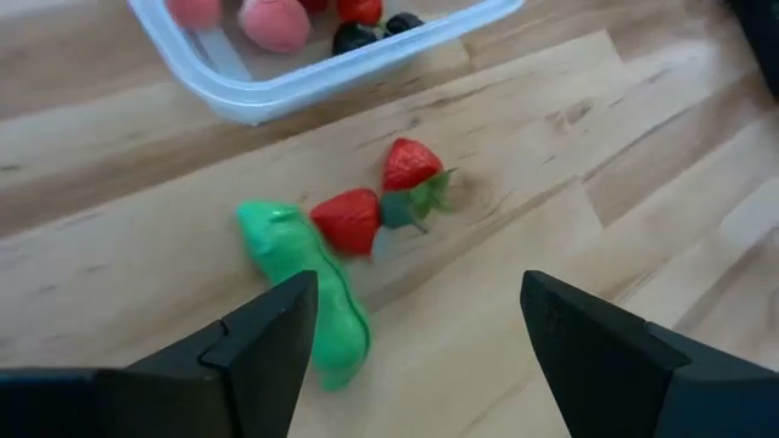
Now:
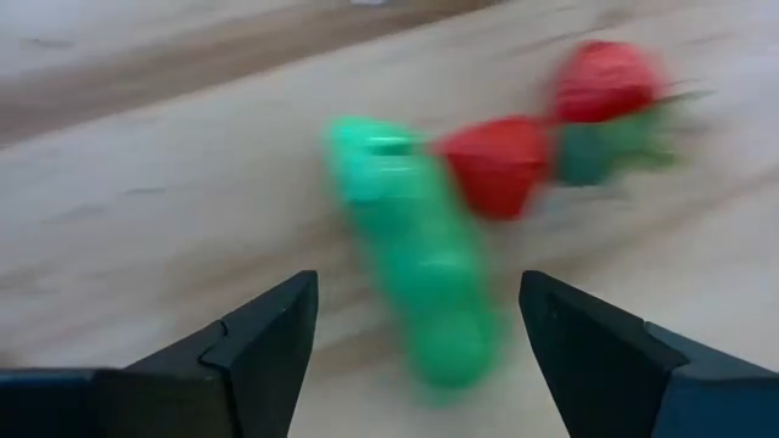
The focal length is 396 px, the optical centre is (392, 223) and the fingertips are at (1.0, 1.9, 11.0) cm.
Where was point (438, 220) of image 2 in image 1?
[316, 260]
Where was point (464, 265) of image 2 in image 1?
[340, 287]
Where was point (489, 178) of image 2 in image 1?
[347, 229]
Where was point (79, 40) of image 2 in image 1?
[40, 162]
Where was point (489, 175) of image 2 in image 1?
[346, 228]
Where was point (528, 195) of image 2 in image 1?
[374, 237]
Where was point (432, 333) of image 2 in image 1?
[326, 334]
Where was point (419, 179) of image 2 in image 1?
[301, 235]
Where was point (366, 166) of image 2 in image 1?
[268, 229]
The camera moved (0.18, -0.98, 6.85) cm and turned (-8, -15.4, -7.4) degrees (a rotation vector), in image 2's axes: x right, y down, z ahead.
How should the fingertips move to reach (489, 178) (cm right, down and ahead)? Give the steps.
Match in image 1: (347, 229)
Lens distortion: small
Without the rotation = (347, 229) rotated by (8, 15.4, 7.4) degrees = (457, 174)
Shift in x = 457 − 489 = -32 px
Pixels from centre = 457 − 392 = 65 px
Depth = (focal length × move right − pixels from centre × move ahead) / shift = (396 × 0.18 − 65 × 6.85) / (-32) = (71.28 − 445.25) / (-32) = -373.97 / (-32) = 11.7 cm
Right of the camera = (x − centre x) × depth / focal length = (489 − 392) × 11.7 / 396 = 2.9 cm
Down from the camera = (y − centre y) × depth / focal length = (178 − 223) × 11.7 / 396 = -1.3 cm
Offset = (right, down, depth) − fingertips = (2.9, -1.3, 11.7) − (1.0, 1.9, 11.0) = (1.9, -3.2, 0.7) cm
Would closing now pinch that exact spot? no
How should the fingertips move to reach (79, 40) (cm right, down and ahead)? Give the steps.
Match in image 1: (40, 162)
Lens distortion: small
Without the rotation = (40, 162) rotated by (8, 15.4, 7.4) degrees = (200, 86)
Shift in x = 200 − 79 = 121 px
Pixels from centre = 200 − 392 = -192 px
Depth = (focal length × move right − pixels from centre × move ahead) / shift = (396 × 0.18 − (-192) × 6.85) / 121 = (71.28 − (-1315.2)) / 121 = 1386.48 / 121 = 11.5 cm
Right of the camera = (x − centre x) × depth / focal length = (79 − 392) × 11.5 / 396 = -9.1 cm
Down from the camera = (y − centre y) × depth / focal length = (40 − 223) × 11.5 / 396 = -5.3 cm
Offset = (right, down, depth) − fingertips = (-9.1, -5.3, 11.5) − (1.0, 1.9, 11.0) = (-10.1, -7.2, 0.5) cm
Would closing now pinch that exact spot? no
